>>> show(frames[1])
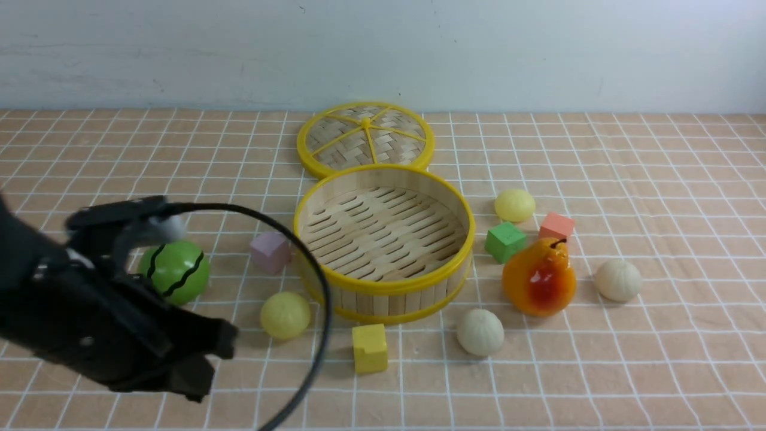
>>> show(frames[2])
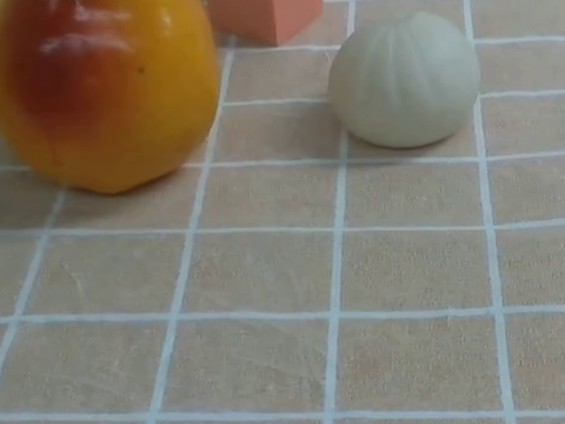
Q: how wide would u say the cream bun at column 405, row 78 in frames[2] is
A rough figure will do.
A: About 50 millimetres across.
